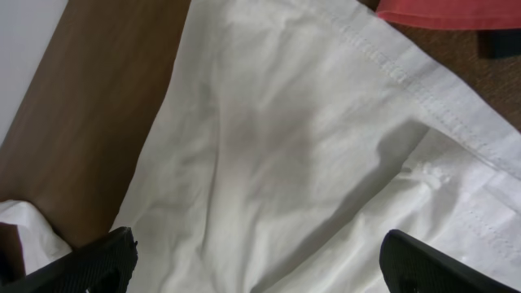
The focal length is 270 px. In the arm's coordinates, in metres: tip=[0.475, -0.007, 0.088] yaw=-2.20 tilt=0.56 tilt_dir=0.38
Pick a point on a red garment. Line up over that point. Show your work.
Red garment: pixel (440, 15)
Spot straight below the gripper: (325, 180)
Gap right in the image ≈ 0.057 m
Gap up in the image ≈ 0.095 m
Image right, in the arm's axes = (cos(yaw), sin(yaw)) = (cos(-2.20), sin(-2.20)) = (-0.589, -0.808)
Image up, in the arm's axes = (-sin(yaw), cos(yaw)) = (0.808, -0.589)
Move = gap right × image right + gap up × image up = 0.057 × (-0.589, -0.808) + 0.095 × (0.808, -0.589) = (0.043, -0.102) m
Goal = tip + move = (0.475, -0.007) + (0.043, -0.102) = (0.518, -0.109) m
Distance to move = √(0.043² + (-0.102)²) = 0.111 m
Already lined up (within 0.02 m)? 0.111 ≥ 0.02, so no
